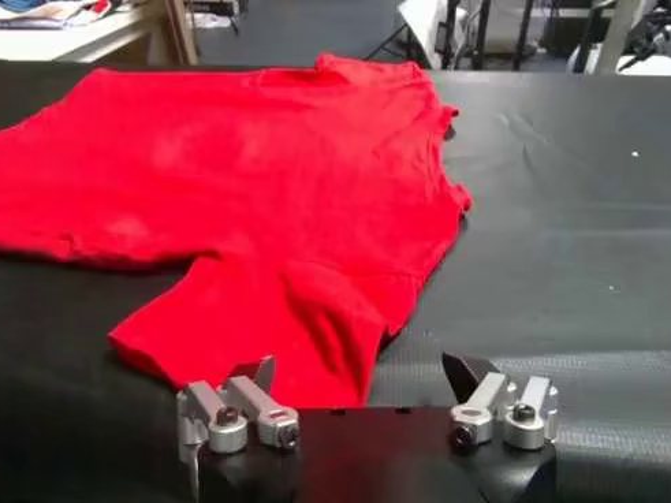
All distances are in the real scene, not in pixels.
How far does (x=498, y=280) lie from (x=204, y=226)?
0.222 metres

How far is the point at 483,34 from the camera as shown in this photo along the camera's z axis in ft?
6.590

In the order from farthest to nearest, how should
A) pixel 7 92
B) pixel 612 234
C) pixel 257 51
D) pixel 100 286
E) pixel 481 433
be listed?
pixel 257 51 → pixel 7 92 → pixel 612 234 → pixel 100 286 → pixel 481 433

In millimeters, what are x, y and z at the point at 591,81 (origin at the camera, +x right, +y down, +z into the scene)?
(342, -227, 599)

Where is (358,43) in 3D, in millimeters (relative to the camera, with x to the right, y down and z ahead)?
(190, -1705, 3704)

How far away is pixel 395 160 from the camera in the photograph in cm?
42.6

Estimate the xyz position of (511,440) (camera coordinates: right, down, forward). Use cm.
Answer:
(5.7, 6.1, 14.4)

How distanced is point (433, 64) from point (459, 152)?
277.8cm

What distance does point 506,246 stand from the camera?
0.338 meters

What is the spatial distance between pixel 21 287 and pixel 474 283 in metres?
0.312

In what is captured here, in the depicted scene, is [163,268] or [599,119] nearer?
[163,268]

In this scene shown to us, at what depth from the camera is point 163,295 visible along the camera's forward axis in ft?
0.926

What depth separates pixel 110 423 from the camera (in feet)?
0.769

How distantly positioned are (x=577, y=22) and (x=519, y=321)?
12.351ft

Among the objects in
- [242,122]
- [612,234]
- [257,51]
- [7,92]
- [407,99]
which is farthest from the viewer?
[257,51]

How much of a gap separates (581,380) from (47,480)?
0.962ft

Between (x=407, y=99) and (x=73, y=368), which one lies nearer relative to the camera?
(x=73, y=368)

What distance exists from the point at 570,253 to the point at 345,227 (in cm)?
16.8

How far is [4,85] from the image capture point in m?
0.654

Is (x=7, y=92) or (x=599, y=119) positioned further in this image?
(x=7, y=92)

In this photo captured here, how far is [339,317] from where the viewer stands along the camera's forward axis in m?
0.258

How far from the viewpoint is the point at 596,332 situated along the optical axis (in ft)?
0.885

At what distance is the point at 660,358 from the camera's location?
252 millimetres
